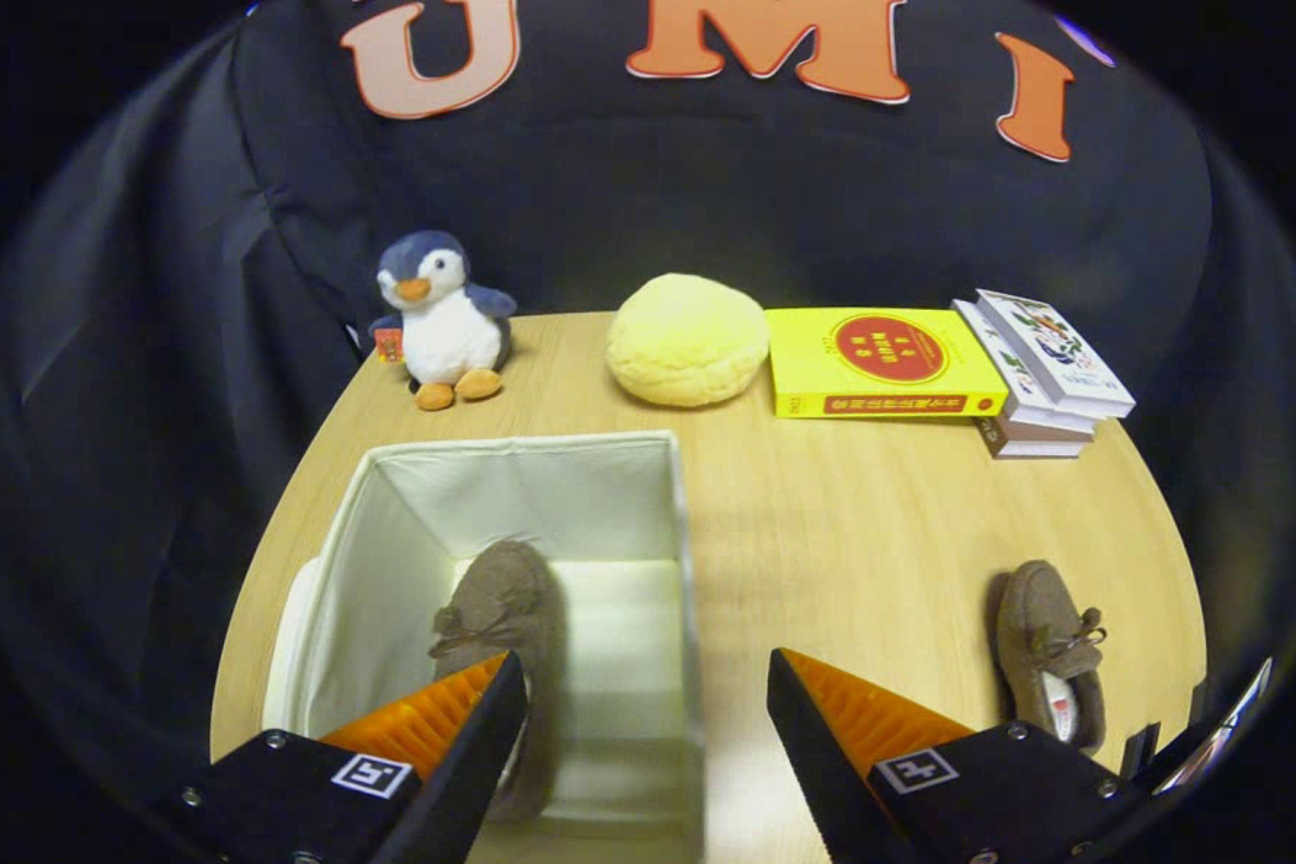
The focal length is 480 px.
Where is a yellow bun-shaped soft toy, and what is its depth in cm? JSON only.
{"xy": [690, 336], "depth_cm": 42.4}
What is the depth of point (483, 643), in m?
0.25
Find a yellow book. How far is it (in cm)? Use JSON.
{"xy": [864, 361], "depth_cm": 46.9}
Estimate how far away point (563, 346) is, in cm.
59.1
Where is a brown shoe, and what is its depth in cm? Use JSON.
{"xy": [502, 613], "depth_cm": 26.1}
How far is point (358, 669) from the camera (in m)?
0.20
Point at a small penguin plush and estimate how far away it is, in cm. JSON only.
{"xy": [451, 314], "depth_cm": 46.1}
